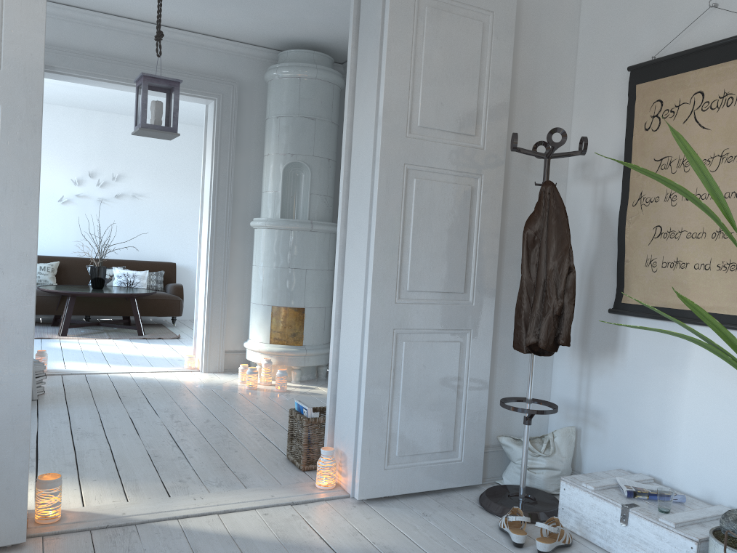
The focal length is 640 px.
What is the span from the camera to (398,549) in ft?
7.80

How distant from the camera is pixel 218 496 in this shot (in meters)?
2.74

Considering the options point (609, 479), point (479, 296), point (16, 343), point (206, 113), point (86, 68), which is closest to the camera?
point (16, 343)

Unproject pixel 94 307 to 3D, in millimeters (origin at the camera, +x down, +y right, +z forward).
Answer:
(375, -3366, 7907)

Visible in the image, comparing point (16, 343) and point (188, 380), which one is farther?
point (188, 380)

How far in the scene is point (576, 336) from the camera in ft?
10.6

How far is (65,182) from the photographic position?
858 centimetres

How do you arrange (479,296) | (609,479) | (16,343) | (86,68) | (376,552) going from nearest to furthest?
(16,343) → (376,552) → (609,479) → (479,296) → (86,68)

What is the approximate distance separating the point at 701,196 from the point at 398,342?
1378 mm

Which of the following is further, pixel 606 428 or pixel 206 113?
pixel 206 113

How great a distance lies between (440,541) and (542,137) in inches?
77.7

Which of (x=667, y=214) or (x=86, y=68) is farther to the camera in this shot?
(x=86, y=68)

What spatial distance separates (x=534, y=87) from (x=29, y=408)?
2.61m

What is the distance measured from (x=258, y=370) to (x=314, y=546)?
308 cm

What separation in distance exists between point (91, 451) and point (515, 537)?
7.04 ft

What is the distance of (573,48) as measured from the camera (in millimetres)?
3294

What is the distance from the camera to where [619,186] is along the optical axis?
3.03 meters

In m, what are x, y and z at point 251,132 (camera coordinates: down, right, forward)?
(-1.25, -1.02, 5.64)

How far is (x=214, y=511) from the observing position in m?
2.59

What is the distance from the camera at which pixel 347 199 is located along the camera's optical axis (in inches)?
121

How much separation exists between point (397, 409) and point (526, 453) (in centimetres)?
61

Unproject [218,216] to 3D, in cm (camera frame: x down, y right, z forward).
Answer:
(-51, -128, 550)

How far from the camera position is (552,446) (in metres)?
3.06
